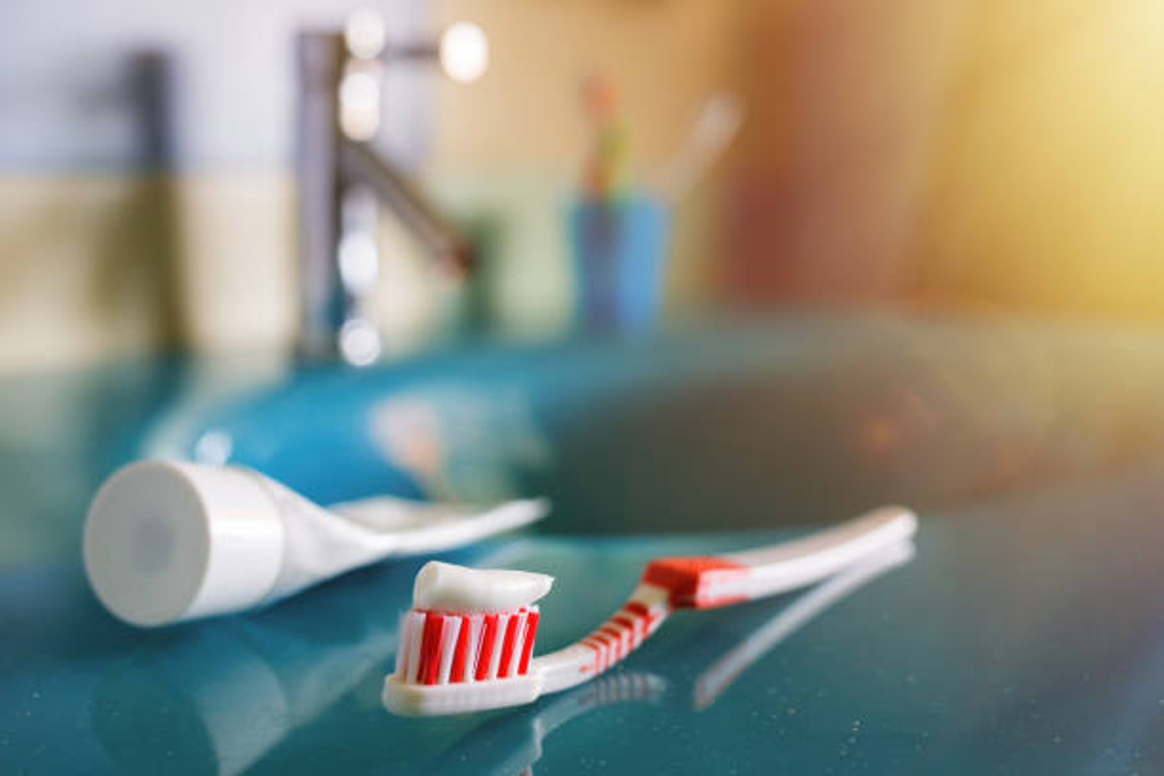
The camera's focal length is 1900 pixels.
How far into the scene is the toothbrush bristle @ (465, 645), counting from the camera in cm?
Seen from the camera, the toothbrush bristle @ (465, 645) lies at a depth of 34.5 cm.

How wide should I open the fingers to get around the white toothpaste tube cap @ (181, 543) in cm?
Width-wise, the white toothpaste tube cap @ (181, 543) comes in at 3.2 cm.

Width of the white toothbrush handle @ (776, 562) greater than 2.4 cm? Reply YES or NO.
NO.

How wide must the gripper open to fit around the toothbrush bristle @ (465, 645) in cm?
In reality, the toothbrush bristle @ (465, 645) is 1.2 cm wide.

